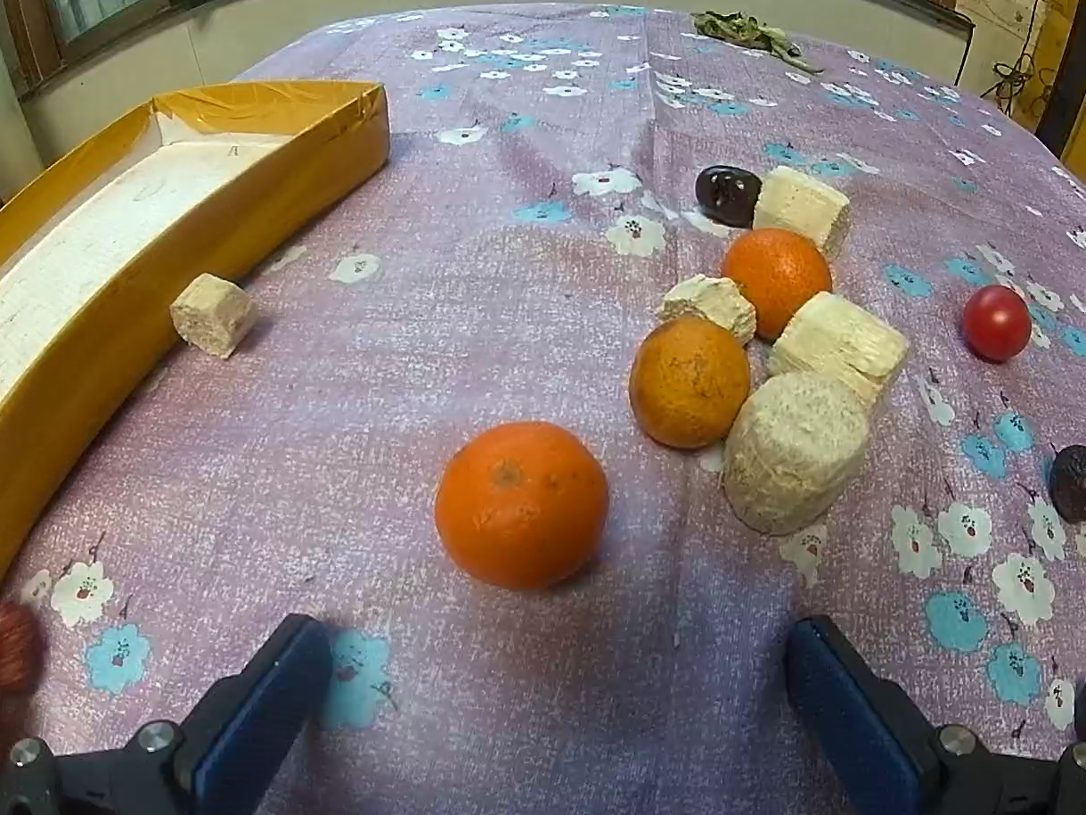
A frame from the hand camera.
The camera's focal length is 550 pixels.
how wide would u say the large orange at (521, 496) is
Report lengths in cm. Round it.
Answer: Just about 3 cm.
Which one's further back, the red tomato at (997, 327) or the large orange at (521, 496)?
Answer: The red tomato is deeper.
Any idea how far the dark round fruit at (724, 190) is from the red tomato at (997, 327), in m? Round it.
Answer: Looks like 0.12 m.
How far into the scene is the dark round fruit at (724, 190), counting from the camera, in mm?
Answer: About 183 mm.
